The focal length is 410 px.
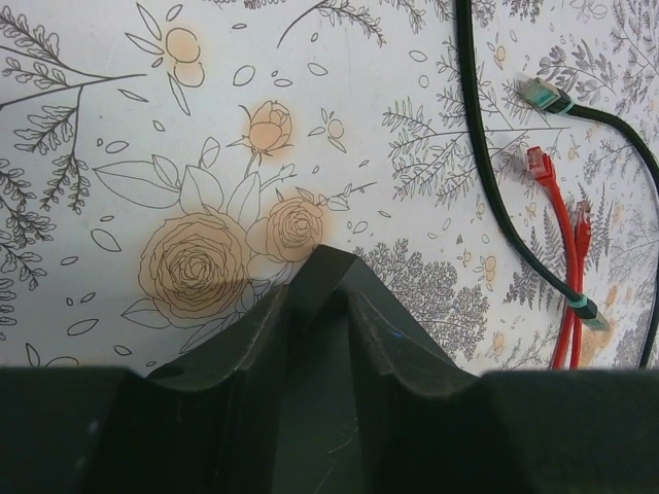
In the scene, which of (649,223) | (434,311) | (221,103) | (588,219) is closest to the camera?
(221,103)

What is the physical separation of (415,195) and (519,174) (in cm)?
9.2

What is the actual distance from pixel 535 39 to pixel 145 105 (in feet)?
0.72

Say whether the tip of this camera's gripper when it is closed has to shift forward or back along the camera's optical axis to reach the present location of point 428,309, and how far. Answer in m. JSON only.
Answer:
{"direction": "forward", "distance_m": 0.071}

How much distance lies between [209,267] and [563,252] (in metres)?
0.27

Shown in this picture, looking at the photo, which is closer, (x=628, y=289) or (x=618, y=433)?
(x=618, y=433)

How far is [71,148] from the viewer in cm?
11.4

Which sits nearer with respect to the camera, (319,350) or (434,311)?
(319,350)

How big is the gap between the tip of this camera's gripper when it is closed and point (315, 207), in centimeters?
3.9

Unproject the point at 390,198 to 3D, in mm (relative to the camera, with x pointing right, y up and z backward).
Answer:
(32, 24, -188)

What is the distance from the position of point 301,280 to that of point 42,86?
0.333 feet

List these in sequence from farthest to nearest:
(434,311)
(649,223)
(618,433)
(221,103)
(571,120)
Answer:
(649,223)
(571,120)
(434,311)
(221,103)
(618,433)

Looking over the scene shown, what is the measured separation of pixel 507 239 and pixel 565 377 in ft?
0.78

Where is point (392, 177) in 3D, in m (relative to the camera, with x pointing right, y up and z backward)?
(0.033, 0.034, -0.186)

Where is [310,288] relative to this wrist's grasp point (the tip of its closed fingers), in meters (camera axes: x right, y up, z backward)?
(-0.003, 0.004, -0.003)

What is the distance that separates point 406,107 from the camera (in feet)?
0.60

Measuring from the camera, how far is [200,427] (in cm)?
5.0

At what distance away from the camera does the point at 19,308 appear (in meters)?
0.11

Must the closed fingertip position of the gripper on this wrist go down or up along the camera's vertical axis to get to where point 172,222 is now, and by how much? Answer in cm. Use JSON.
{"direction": "up", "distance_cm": 2.7}

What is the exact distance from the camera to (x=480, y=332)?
0.832ft

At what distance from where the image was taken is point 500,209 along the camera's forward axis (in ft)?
0.76

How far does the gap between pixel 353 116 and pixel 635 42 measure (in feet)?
0.91

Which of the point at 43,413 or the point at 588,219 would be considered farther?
the point at 588,219

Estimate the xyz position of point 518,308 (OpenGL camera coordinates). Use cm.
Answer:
(13.5, -3.9, -27.6)

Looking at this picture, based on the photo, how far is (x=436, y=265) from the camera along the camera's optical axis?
21.6 cm

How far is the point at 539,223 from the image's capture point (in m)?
0.27

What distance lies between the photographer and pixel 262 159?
0.15m
